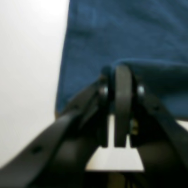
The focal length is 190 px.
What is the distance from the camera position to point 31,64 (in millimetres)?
179

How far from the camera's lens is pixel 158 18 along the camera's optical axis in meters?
0.207

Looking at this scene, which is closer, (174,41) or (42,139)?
(42,139)

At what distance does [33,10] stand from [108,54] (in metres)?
0.080

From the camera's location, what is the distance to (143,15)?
0.204 metres

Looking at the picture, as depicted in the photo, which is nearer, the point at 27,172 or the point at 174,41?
the point at 27,172

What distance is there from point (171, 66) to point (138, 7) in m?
0.074

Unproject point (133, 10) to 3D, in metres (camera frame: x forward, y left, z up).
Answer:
(0.201, -0.043, 0.091)

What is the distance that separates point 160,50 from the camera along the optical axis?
21.1cm

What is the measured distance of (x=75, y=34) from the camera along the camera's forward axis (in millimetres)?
187

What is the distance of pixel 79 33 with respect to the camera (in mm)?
188

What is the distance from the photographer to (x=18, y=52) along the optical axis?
0.580ft

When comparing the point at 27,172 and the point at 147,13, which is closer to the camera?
the point at 27,172

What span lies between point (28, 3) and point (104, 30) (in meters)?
0.073

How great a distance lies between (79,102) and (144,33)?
0.149m

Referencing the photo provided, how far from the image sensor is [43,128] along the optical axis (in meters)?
0.184

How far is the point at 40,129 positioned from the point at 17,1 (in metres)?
0.117

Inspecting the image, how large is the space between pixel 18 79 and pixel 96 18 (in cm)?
9.5

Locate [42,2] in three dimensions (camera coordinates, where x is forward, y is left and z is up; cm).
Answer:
(17.9, 4.7, 8.4)

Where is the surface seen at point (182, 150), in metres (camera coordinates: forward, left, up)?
(0.061, -0.030, -0.019)

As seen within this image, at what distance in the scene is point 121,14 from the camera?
199mm
